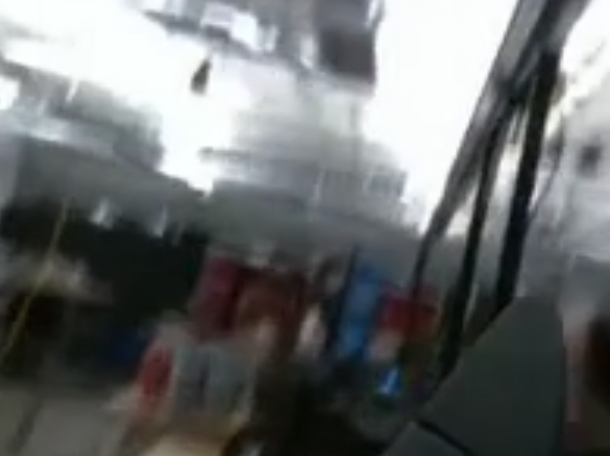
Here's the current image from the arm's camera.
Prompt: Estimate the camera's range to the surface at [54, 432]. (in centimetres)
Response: 567.3 centimetres

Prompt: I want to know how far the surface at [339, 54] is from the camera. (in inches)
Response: 187.3 inches

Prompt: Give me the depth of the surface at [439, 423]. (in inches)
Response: 2.9 inches

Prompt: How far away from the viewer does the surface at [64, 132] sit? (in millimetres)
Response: 5530 millimetres

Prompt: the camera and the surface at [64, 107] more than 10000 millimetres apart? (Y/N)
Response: N

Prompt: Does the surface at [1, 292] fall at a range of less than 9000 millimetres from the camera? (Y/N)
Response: Y

